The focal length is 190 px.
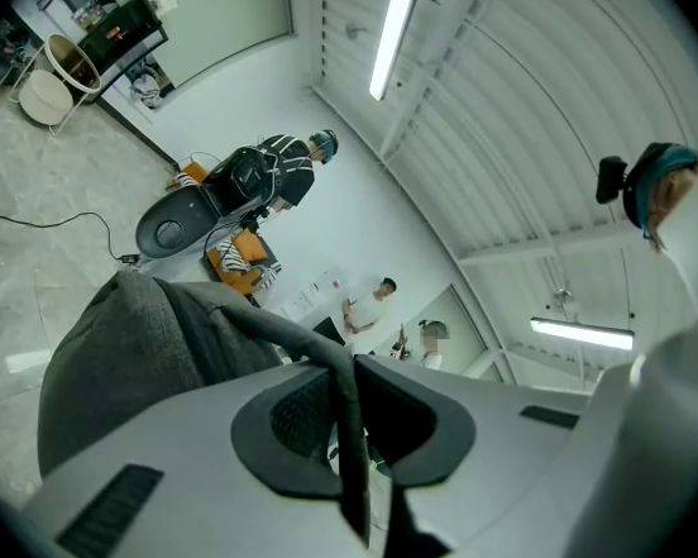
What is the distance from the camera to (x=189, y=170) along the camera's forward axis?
1545 mm

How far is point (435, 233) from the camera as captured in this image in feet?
8.191

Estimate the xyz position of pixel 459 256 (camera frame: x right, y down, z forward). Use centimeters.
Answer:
(147.7, -29.2, 233.1)

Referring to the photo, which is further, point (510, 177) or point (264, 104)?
point (264, 104)

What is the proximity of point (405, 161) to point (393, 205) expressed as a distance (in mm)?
610

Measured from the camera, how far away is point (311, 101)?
2249 mm

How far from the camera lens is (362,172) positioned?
93.45 inches

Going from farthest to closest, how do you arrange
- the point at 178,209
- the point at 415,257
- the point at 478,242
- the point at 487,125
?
the point at 415,257, the point at 478,242, the point at 487,125, the point at 178,209

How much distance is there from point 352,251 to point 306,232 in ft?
2.015

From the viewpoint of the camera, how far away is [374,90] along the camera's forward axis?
1.316m

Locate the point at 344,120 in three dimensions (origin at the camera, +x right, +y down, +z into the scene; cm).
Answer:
(-6.0, -236.7, 233.3)

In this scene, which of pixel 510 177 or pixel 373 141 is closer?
pixel 510 177

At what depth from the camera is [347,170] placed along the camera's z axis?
2.345m

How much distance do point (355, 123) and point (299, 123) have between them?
2.743 ft

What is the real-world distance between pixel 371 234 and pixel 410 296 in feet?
3.141

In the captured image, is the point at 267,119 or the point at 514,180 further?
the point at 267,119

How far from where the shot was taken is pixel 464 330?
2662mm

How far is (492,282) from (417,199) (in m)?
1.508

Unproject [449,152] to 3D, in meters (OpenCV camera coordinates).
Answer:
(1.016, -1.256, 1.556)

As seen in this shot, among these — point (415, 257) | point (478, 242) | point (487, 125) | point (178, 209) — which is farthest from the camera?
point (415, 257)

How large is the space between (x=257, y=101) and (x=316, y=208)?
1.910 meters

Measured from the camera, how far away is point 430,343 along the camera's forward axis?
5.201ft

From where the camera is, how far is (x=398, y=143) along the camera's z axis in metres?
2.034
